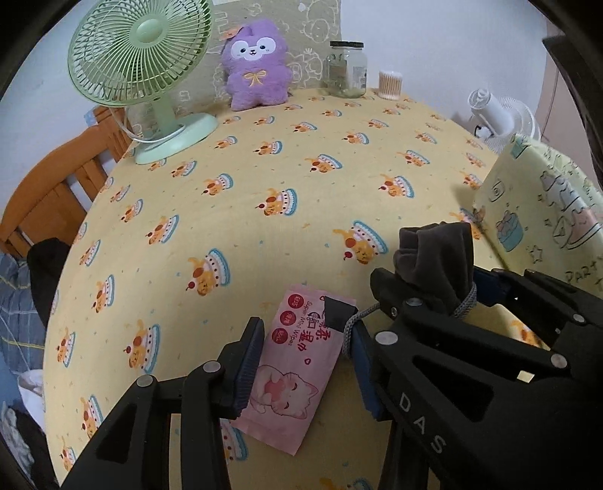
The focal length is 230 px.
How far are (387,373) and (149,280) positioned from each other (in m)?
0.183

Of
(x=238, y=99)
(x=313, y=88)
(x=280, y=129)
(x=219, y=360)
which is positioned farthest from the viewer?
(x=313, y=88)

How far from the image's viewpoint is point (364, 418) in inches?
3.99

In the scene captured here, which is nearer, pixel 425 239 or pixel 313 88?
pixel 425 239

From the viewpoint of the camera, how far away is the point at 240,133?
0.306 m

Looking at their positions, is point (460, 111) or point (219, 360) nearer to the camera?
point (219, 360)

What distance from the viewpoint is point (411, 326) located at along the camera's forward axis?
77 millimetres

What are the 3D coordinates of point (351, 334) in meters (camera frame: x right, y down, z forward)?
(0.022, 0.033, 0.103)

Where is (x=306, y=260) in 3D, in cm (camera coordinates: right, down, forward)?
(0.2, -0.2, 16.3)

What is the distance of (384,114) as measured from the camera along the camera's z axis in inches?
13.29

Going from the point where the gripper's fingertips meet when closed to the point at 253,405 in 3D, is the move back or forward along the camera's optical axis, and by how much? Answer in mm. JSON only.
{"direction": "back", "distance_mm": 28}

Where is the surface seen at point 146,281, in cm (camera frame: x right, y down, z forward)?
(-13.1, 1.5, 16.0)

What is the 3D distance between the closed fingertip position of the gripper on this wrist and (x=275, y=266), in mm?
49

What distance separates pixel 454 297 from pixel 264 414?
0.111 m

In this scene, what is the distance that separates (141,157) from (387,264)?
409 mm

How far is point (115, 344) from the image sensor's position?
0.418 ft

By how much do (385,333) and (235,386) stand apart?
0.054 m

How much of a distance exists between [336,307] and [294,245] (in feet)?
0.215

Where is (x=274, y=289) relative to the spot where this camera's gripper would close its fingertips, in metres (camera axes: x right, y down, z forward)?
(-0.019, -0.017, 0.021)

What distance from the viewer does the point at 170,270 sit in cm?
16.5

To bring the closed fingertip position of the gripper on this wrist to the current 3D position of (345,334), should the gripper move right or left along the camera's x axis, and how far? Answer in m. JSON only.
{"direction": "right", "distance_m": 0.020}

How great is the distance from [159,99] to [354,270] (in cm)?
40.5

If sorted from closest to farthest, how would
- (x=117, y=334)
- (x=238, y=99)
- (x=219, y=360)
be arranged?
(x=219, y=360) → (x=117, y=334) → (x=238, y=99)

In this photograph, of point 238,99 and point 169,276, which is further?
point 238,99

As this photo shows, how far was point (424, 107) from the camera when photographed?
1.288 ft

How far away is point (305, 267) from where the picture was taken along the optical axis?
0.160 metres

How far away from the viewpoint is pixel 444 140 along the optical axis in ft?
0.918
